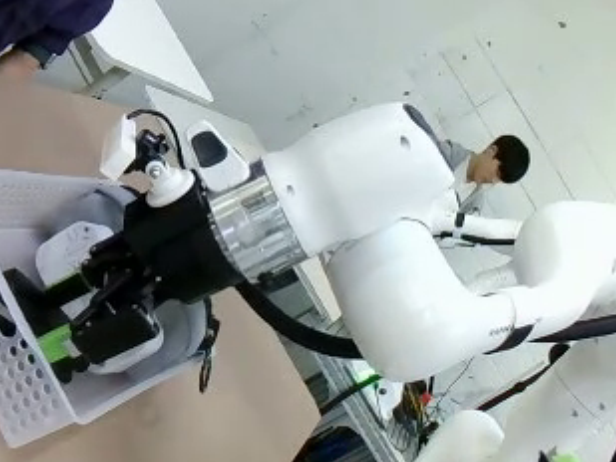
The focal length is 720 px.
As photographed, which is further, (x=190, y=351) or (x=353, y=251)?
(x=190, y=351)

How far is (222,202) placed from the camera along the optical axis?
1.688 ft

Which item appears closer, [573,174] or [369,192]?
[369,192]

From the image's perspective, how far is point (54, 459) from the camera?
52.0cm

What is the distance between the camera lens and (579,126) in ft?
9.639

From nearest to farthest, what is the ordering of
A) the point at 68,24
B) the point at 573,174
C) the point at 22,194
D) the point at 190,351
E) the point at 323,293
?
the point at 22,194 < the point at 190,351 < the point at 68,24 < the point at 323,293 < the point at 573,174

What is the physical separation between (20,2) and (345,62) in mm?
2468

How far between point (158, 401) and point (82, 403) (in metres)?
0.143

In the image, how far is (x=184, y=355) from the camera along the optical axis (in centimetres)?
65.8

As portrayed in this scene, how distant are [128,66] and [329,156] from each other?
842 mm

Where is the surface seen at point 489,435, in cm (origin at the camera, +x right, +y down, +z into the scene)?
(23.4, 25.9, 87.7)

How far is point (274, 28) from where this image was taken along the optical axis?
10.197 feet

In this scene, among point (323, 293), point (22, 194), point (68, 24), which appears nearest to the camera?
point (22, 194)

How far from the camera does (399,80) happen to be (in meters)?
3.041

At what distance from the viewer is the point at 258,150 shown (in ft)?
6.990

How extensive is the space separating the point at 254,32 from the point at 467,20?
0.938 m

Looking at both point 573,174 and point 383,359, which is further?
point 573,174

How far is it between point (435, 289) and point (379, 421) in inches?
56.41

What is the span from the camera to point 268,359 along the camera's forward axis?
1.068 metres

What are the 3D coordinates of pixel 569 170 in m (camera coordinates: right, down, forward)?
(1.116, -0.272, 2.941)

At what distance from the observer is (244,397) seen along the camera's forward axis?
2.985 ft

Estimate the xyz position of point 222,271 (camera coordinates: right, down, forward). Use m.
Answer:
(-0.062, 0.029, 0.518)

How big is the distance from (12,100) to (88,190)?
0.704 feet
